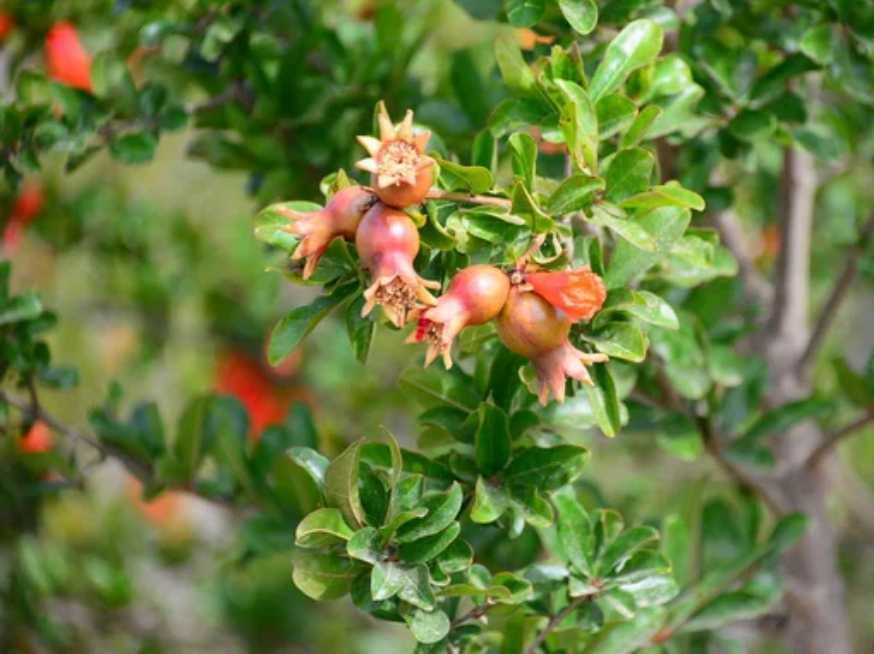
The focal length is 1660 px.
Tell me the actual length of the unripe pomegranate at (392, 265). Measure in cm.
5.2cm

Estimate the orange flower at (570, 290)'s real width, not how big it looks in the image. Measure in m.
0.021m

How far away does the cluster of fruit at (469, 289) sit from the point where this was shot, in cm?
72.1cm

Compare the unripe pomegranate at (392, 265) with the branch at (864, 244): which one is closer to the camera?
The unripe pomegranate

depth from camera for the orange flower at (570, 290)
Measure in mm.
730mm

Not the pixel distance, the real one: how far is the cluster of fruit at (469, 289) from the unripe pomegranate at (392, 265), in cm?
3.8cm

